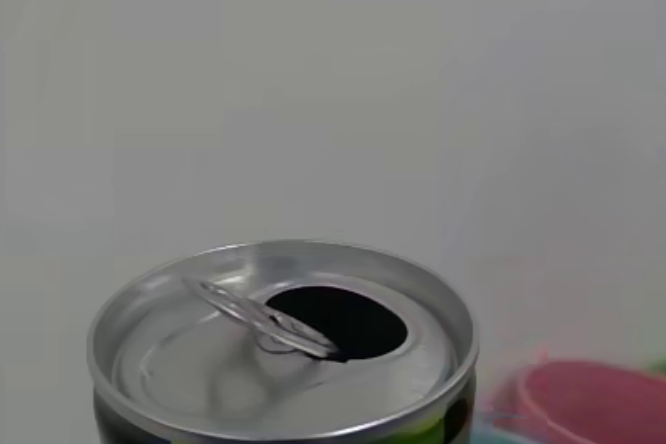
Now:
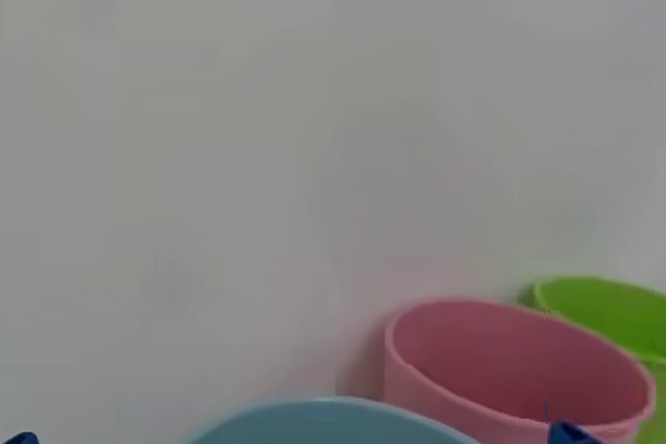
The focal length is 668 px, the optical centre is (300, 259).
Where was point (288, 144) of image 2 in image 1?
[437, 207]
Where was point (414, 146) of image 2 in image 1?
[550, 214]
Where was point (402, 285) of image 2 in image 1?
[536, 339]
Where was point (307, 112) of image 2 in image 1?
[455, 181]
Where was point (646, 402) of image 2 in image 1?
out of view
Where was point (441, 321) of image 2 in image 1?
[573, 377]
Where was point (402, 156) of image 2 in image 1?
[539, 222]
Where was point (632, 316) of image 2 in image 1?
out of view
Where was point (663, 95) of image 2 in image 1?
out of view
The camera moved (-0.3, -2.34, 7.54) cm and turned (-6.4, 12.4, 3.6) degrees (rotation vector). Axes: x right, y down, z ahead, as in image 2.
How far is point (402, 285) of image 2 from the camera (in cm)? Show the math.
Same point in image 1: (536, 339)
Lens distortion: small
Corrected for the turn = (536, 339) rotated by (6.4, -12.4, -3.6) degrees = (384, 252)
Shift in y = 252 - 285 = -33 px
Pixels from centre = 252 - 259 = -7 px
Depth = (focal length * move down - pixels from centre * move ahead) / shift = (668 * (-2.34) - (-7) * 7.54) / (-33) = (-1563.12 - (-52.78)) / (-33) = -1510.34 / (-33) = 45.8 cm
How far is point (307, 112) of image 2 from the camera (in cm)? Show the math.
Same point in image 1: (455, 181)
Lens distortion: small
Corrected for the turn = (455, 181) rotated by (6.4, -12.4, -3.6) degrees = (302, 102)
Shift in y = 102 - 112 = -10 px
Pixels from centre = 102 - 259 = -157 px
Depth = (focal length * move down - pixels from centre * move ahead) / shift = (668 * (-2.34) - (-157) * 7.54) / (-10) = (-1563.12 - (-1183.78)) / (-10) = -379.34 / (-10) = 37.9 cm
